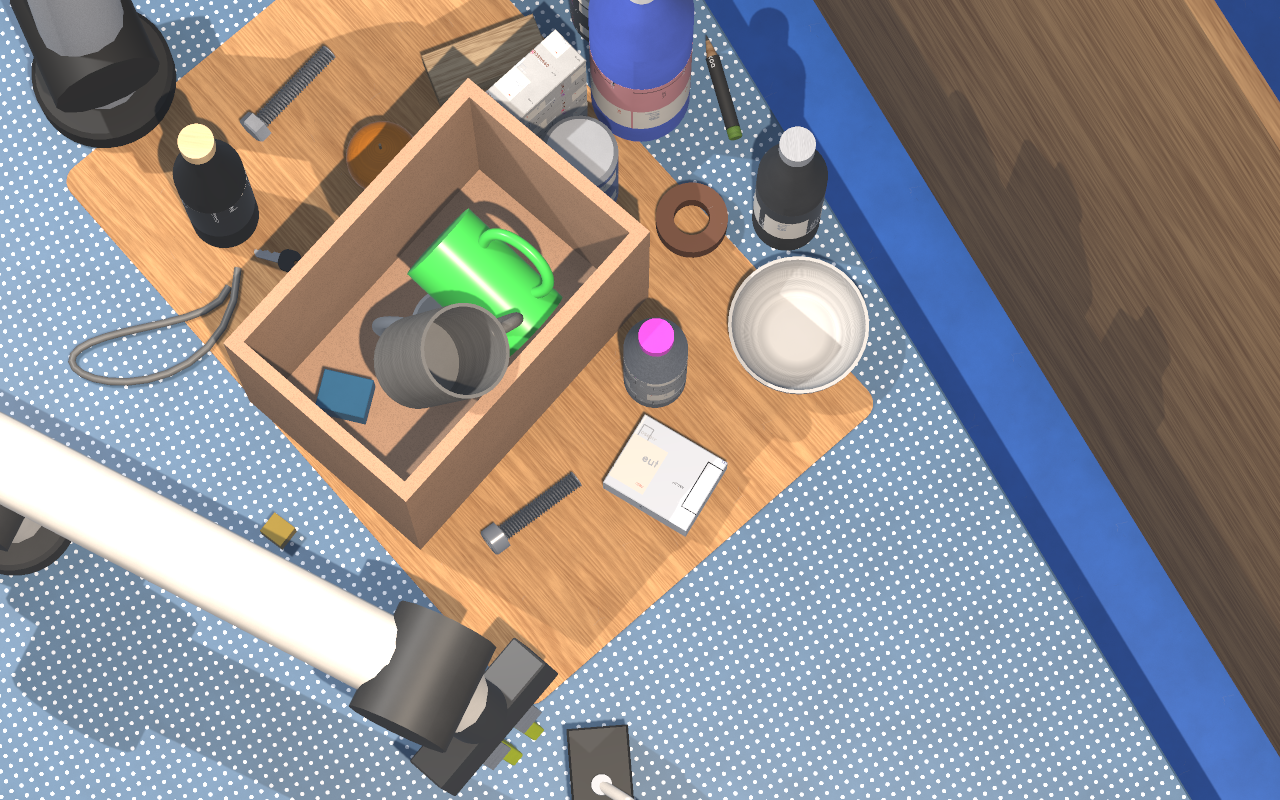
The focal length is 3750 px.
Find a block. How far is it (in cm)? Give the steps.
Position in the image: (481, 57)
Opposite edges: (430, 81), (542, 38)
Size in pixels = √((542 − 430)² + (81 − 38)²) = 120 px
True size ≈ 10.6 cm
Depth = focal length × true size ÷ size in pixels = 3750 × 10.6 ÷ 120 = 331.2 cm
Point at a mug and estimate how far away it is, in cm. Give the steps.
Position in the image: (488, 274)
Opposite edges: (439, 236), (543, 322)
Size in pixels = √((543 − 439)² + (322 − 236)²) = 135 px
True size ≈ 11.2 cm
Depth = focal length × true size ÷ size in pixels = 3750 × 11.2 ÷ 135 = 311.1 cm
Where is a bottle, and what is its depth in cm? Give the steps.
Position in the image: (655, 362)
Opposite edges: (623, 362), (687, 362)
Size in pixels = 687 − 623 = 64 px
True size ≈ 5.4 cm
Depth = focal length × true size ÷ size in pixels = 3750 × 5.4 ÷ 64 = 316.4 cm
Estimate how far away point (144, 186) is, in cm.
331.1
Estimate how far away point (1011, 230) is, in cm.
377.2
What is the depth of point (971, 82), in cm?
360.7
